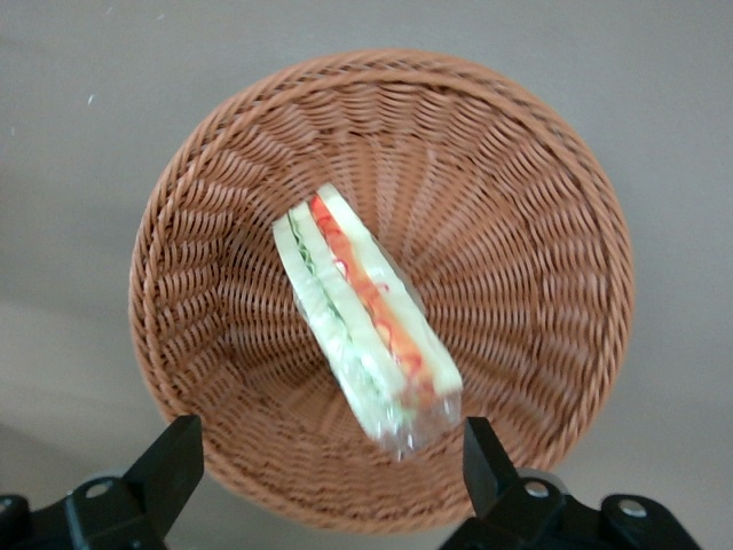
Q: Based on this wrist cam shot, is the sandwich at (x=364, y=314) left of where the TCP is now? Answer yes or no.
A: No
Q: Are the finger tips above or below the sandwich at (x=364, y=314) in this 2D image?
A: Below
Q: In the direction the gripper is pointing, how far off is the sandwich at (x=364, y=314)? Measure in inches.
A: 2.0 inches
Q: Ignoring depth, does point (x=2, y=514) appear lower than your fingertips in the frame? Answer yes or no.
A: Yes
